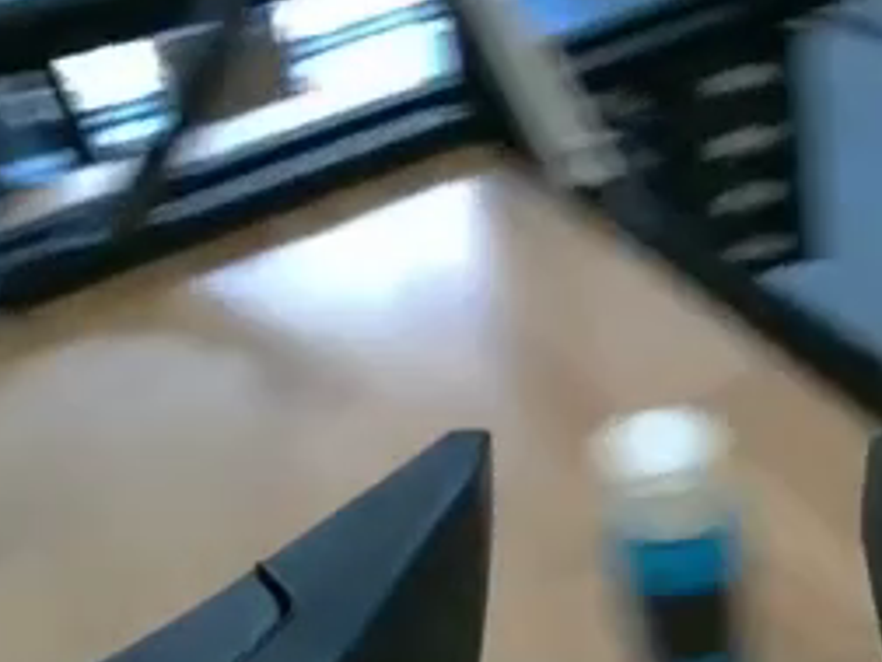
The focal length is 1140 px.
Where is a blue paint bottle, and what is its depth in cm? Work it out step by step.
Position in the image: (666, 446)
Edges: (627, 588), (738, 571)
Span in pixels = sqrt((738 - 627)^2 + (588 - 571)^2) = 112 px
Actual span ≈ 2.8 cm
Distance = focal length * actual span / span in pixels = 1140 * 2.8 / 112 = 28.5 cm
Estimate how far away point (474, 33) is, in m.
0.663
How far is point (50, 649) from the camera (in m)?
0.390
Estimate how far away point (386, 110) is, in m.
0.711
